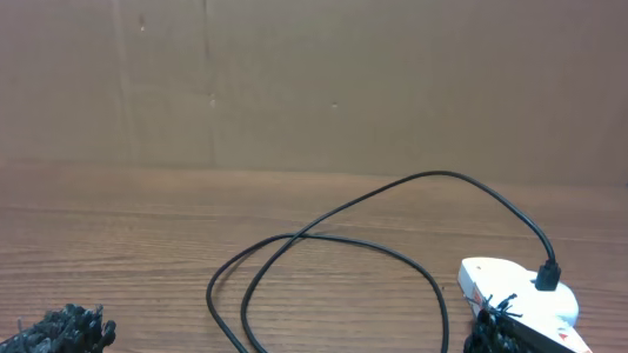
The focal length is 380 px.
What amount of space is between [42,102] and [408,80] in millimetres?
590

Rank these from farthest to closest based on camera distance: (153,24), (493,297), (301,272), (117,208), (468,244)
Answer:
(153,24)
(117,208)
(468,244)
(301,272)
(493,297)

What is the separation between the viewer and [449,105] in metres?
0.597

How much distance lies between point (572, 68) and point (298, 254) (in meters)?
0.478

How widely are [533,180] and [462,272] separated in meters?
0.343

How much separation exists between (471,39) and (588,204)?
0.967 ft

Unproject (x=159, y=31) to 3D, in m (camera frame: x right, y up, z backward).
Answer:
(-0.232, 0.217, -0.560)

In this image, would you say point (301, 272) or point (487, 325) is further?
point (301, 272)

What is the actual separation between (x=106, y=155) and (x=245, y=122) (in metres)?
0.254

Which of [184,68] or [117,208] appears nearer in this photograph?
[117,208]

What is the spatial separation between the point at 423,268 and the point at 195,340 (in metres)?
0.244

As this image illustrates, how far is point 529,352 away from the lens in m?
0.075

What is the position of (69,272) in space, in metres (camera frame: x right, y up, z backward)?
(-0.256, -0.100, -0.378)

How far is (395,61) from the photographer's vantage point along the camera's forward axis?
574 mm

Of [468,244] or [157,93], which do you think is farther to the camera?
[157,93]

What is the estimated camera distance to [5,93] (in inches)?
23.49

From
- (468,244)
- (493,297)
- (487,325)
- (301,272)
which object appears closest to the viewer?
(487,325)

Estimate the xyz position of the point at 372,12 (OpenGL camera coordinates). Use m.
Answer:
(0.080, 0.230, -0.548)

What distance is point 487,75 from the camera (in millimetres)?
579

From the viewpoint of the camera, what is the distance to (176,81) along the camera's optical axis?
1.930 ft

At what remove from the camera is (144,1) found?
0.544 m

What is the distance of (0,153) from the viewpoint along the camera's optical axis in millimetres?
636

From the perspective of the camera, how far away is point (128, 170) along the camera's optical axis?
2.041 feet
